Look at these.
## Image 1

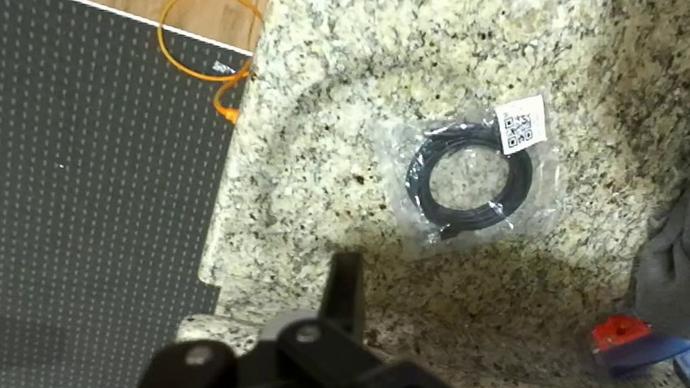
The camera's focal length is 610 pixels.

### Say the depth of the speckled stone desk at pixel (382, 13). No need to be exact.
0.57 metres from the camera.

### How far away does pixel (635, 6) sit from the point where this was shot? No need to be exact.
Roughly 0.57 metres.

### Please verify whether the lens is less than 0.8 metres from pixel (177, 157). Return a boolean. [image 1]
false

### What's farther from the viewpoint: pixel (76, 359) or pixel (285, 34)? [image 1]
I think pixel (76, 359).

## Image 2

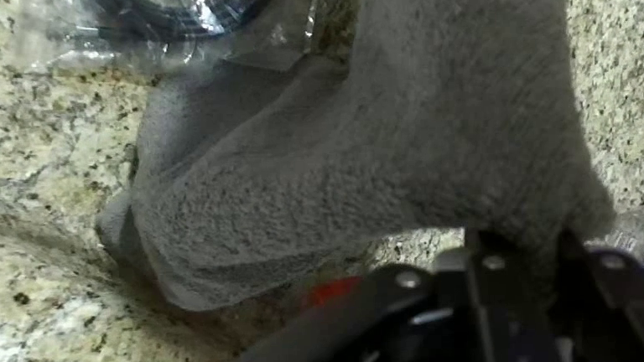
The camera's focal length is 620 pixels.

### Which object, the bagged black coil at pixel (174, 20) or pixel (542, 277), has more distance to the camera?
The bagged black coil at pixel (174, 20), it's more distant.

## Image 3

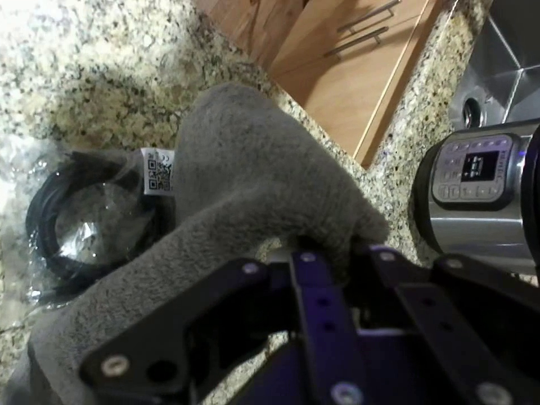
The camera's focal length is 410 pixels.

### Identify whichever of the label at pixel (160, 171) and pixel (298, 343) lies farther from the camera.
The label at pixel (160, 171) is farther.

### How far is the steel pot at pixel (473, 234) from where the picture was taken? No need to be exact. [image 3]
Roughly 0.63 metres.

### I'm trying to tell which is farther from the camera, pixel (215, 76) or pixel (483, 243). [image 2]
That would be pixel (215, 76).

